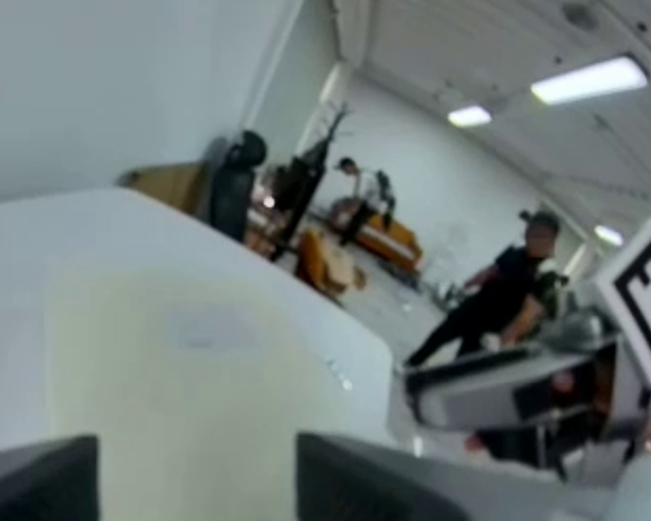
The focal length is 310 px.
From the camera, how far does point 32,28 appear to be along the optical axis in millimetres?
288

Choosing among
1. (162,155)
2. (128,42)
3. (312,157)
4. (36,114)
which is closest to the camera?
(36,114)

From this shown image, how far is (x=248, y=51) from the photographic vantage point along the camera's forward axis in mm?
1166

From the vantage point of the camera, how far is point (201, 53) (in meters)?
0.839

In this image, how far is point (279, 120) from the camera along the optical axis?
2805 millimetres

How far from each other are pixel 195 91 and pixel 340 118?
92.97 inches

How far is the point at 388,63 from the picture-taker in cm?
434.7

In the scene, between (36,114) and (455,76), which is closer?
(36,114)

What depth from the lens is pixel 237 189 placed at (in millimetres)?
1481

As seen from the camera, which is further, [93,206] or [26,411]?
[93,206]

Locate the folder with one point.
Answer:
(197, 419)

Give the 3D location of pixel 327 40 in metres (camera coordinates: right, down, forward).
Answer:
(0.170, -2.310, 3.126)

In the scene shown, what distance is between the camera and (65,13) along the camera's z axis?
13.24 inches

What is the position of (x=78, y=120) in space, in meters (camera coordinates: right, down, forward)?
(-0.477, -0.311, 0.484)

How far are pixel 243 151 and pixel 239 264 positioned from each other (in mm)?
1011

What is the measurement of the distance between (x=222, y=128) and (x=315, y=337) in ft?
3.940

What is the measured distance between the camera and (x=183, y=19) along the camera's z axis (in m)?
0.666

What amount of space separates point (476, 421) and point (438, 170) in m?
5.548
